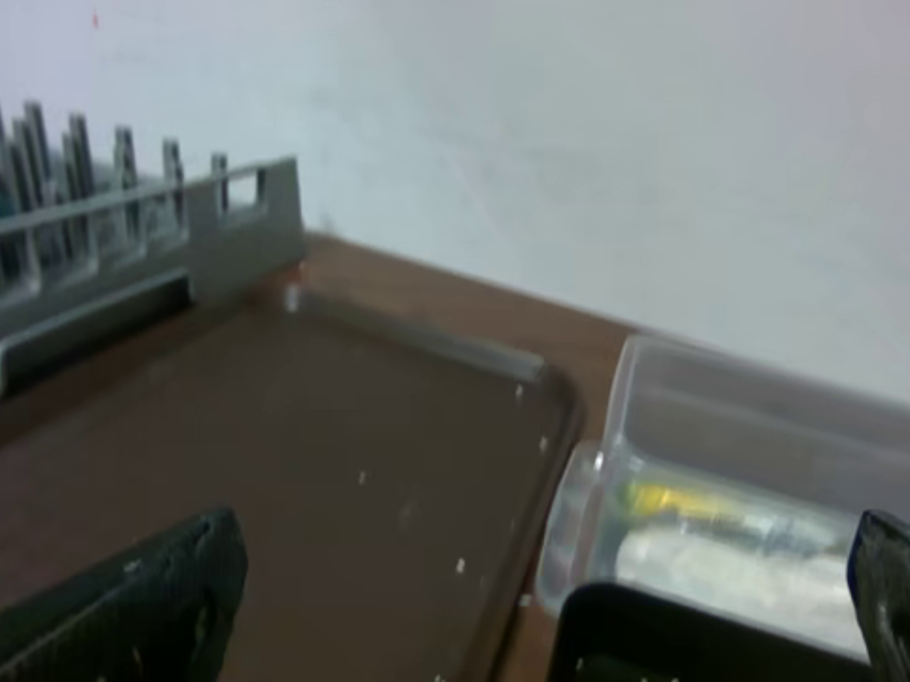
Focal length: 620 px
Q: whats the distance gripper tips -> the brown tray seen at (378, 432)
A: 32.0 centimeters.
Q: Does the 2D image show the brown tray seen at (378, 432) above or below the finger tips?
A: Above.
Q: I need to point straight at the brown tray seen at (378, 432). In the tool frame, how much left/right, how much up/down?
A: 10.5 centimeters left / 14.9 centimeters down.
